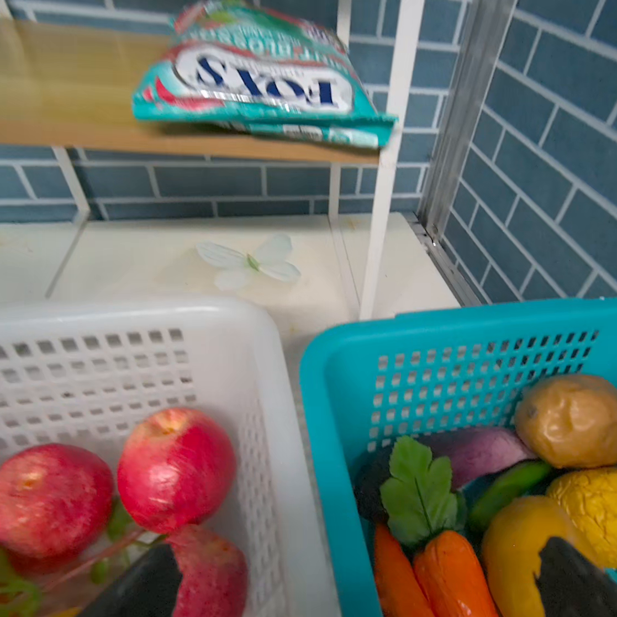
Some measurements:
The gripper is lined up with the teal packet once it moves 5.0 cm left and 12.2 cm up.
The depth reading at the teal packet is 20.7 cm.
